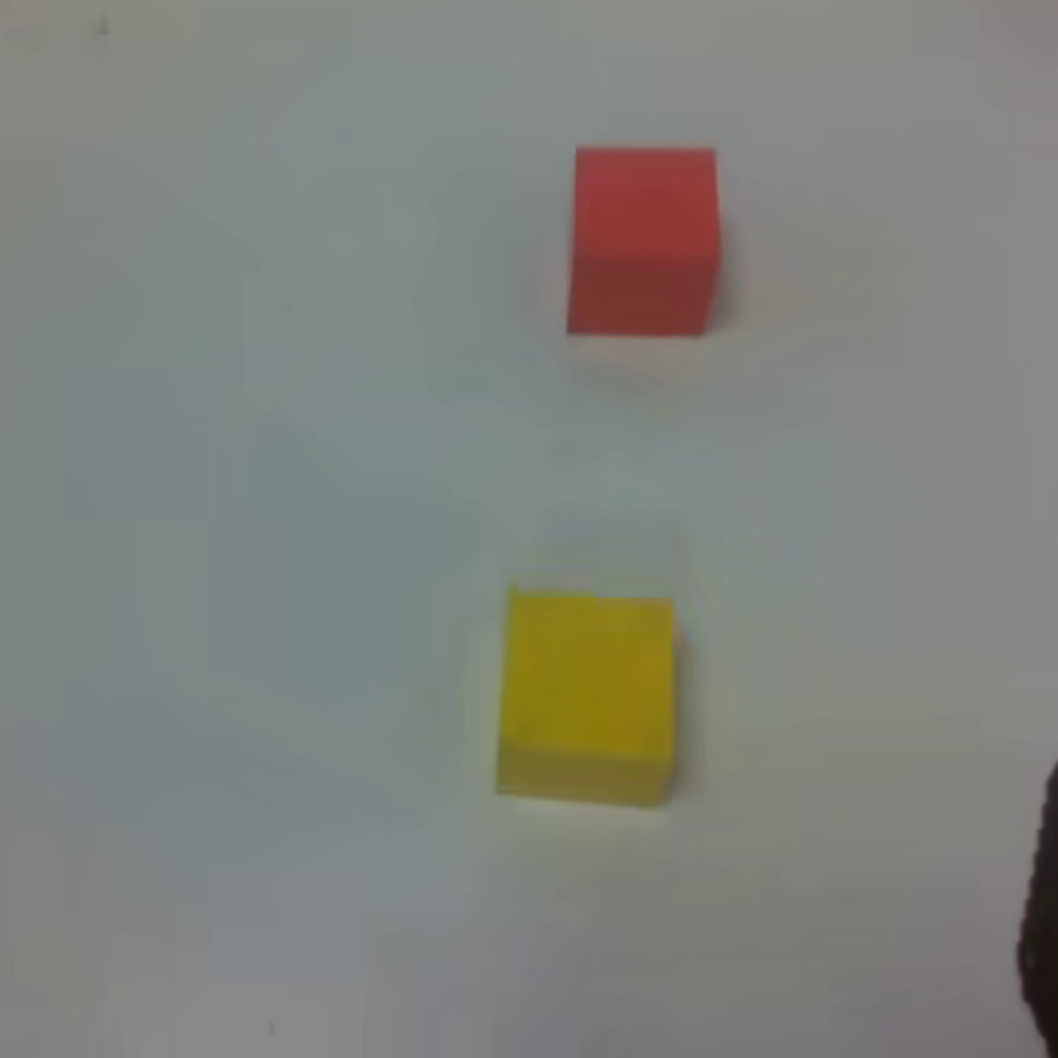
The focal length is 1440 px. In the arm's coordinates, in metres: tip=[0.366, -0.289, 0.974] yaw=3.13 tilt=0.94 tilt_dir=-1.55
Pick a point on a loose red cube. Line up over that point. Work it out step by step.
Loose red cube: at (646, 238)
Where the gripper would land: below the image
Gap right in the image ≈ 0.068 m
Gap up in the image ≈ 0.236 m
Image right, in the arm's axes = (cos(yaw), sin(yaw)) = (cos(3.13), sin(3.13)) = (-1.000, 0.012)
Image up, in the arm's axes = (-sin(yaw), cos(yaw)) = (-0.012, -1.000)
Move = gap right * image right + gap up * image up = 0.068 * (-1.000, 0.012) + 0.236 * (-0.012, -1.000) = (-0.071, -0.235) m
New position = tip + move = (0.366, -0.289) + (-0.071, -0.235) = (0.295, -0.524) m
Length of the move = sqrt((-0.071)^2 + (-0.235)^2) = 0.245 m
Lined up to begin with (within 0.02 m)? 0.245 >= 0.02, so no
